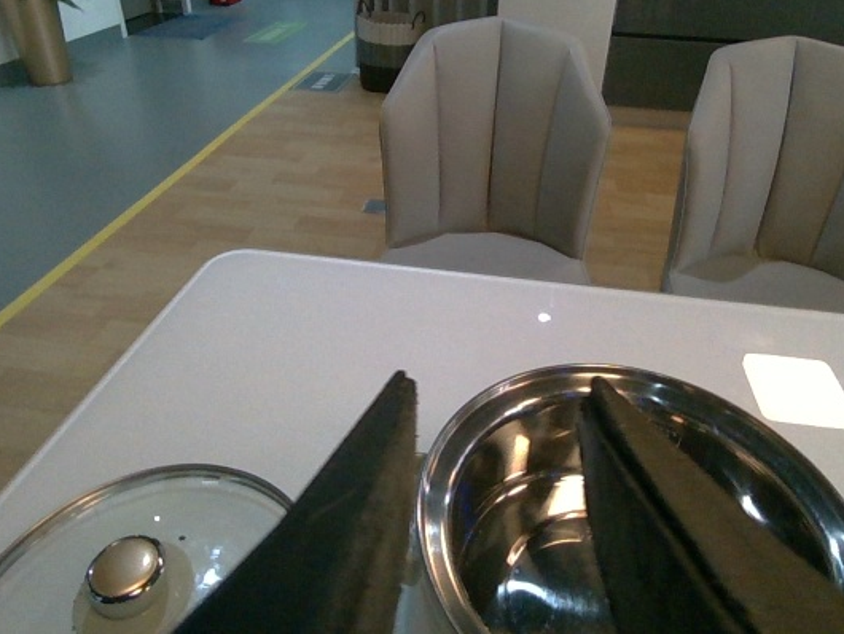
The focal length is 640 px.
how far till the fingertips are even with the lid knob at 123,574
Estimated 5.9 in.
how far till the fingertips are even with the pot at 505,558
Estimated 7.3 in.
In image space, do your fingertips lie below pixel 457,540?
No.
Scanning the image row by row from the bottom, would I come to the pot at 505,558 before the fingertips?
Yes.
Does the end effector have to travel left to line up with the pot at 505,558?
No
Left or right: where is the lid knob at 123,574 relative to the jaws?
The answer is left.
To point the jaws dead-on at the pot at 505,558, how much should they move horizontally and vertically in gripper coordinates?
Move the gripper 1.4 in right and 12.1 in down.
